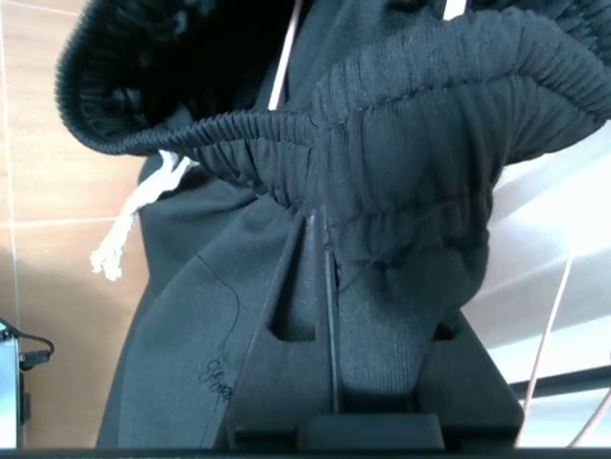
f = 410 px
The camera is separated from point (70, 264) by 111.2 cm.
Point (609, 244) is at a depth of 61.9 cm.
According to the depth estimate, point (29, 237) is 108.3 cm from the camera.
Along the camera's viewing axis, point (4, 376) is 74.3 cm out.
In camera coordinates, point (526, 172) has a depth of 72.1 cm.
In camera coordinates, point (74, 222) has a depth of 115.5 cm.
